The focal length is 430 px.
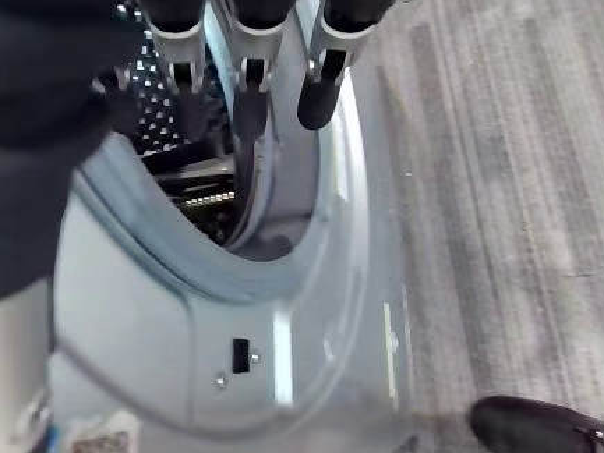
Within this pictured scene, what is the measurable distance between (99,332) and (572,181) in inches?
21.52

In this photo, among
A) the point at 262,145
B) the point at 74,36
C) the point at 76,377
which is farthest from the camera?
the point at 262,145

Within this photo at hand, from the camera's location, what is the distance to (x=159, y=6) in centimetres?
10.7

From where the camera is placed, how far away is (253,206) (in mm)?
358

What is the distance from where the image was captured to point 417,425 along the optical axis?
536 millimetres

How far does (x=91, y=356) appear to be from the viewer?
0.120m

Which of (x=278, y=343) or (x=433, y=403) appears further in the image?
(x=433, y=403)

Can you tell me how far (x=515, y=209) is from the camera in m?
0.543

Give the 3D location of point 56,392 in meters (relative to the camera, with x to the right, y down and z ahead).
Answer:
(-0.064, 0.043, 0.107)

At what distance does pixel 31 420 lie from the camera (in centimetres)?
7.1

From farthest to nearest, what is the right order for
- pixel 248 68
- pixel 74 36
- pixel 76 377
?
pixel 248 68 > pixel 76 377 > pixel 74 36

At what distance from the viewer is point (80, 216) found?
0.415ft

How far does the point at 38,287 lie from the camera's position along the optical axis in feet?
0.213

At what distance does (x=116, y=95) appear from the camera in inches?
4.65

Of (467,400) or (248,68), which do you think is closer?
(248,68)

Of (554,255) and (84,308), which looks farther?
(554,255)

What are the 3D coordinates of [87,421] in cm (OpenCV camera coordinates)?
(-5.9, 5.4, 11.4)

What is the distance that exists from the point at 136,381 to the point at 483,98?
1.854ft

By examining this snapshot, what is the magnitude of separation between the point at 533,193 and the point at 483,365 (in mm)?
205

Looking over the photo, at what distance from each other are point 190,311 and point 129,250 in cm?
4.0

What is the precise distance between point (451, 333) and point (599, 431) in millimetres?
153

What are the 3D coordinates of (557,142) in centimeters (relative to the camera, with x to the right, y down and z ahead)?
(28.8, -9.6, 54.3)

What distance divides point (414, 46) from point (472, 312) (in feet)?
1.191
